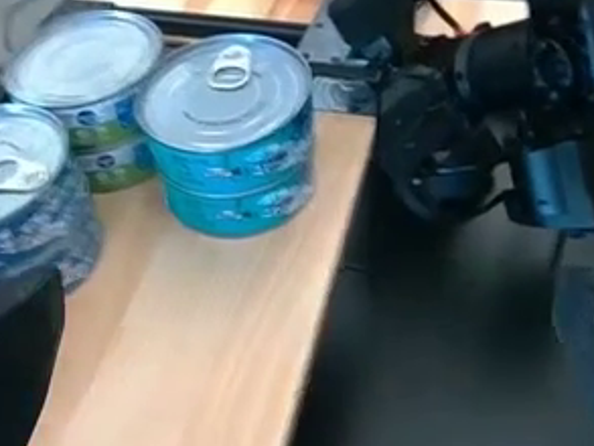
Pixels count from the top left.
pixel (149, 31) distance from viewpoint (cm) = 34.9
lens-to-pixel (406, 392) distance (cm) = 43.3
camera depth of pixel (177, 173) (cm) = 30.9
